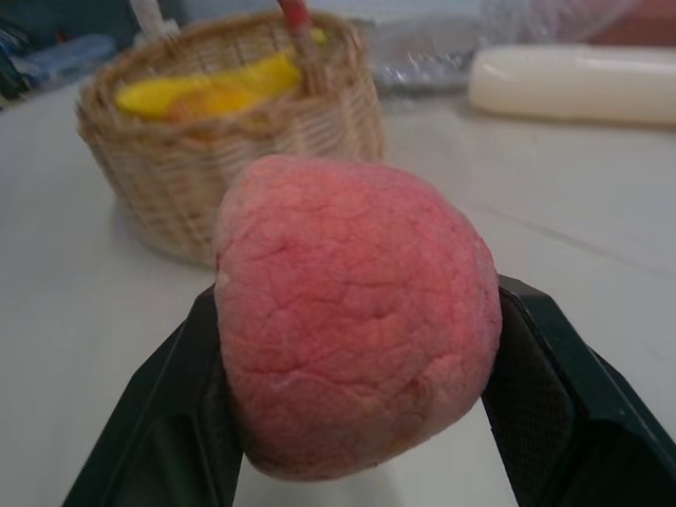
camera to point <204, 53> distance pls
36.0 cm

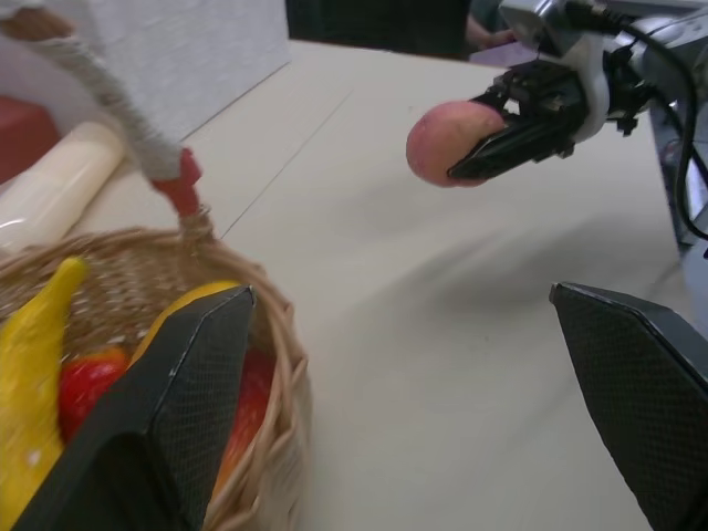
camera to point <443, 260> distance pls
37.5 cm

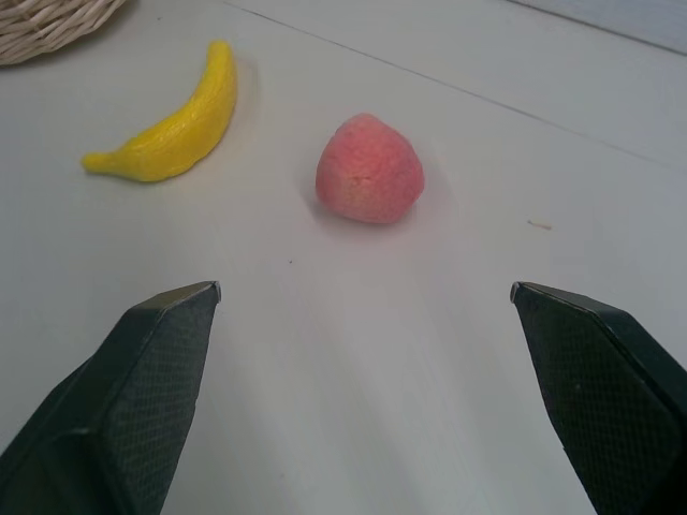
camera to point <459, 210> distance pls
27.9 cm

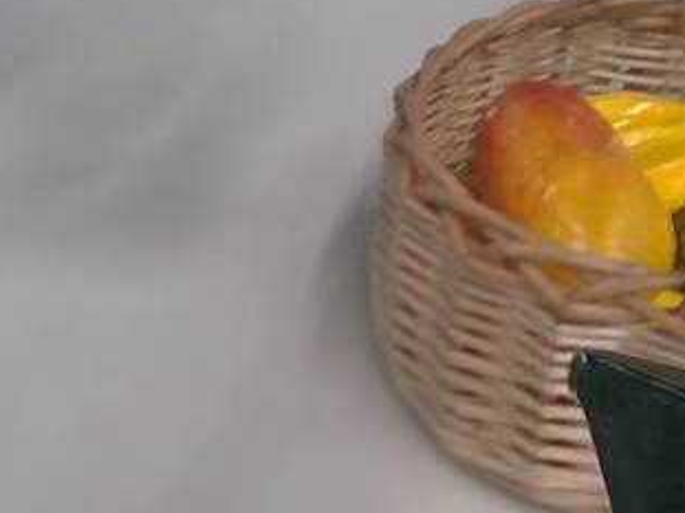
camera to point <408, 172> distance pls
29.1 cm

